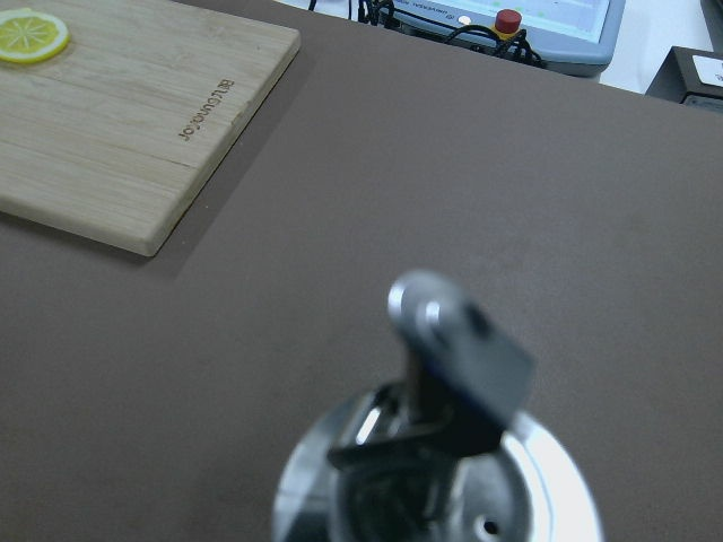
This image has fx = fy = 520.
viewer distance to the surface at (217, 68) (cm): 40
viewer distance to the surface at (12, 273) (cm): 30
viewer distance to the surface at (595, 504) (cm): 25
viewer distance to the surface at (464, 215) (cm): 35
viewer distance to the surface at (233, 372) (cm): 28
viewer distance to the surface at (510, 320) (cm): 30
